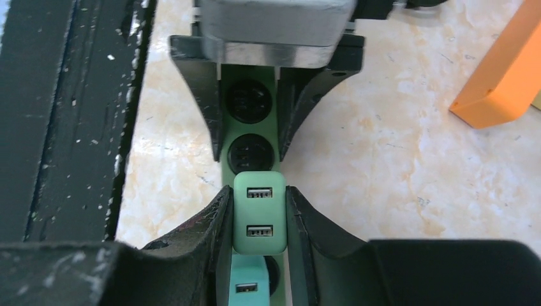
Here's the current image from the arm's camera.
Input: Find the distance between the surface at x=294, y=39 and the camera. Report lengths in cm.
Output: 8.1 cm, roughly.
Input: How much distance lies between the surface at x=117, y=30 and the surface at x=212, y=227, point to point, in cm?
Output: 24.7 cm or so.
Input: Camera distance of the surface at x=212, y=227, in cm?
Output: Roughly 8.8 cm.
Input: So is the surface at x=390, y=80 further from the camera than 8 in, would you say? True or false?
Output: true
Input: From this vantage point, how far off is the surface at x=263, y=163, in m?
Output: It's 0.215 m away.
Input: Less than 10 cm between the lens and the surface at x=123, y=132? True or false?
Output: false
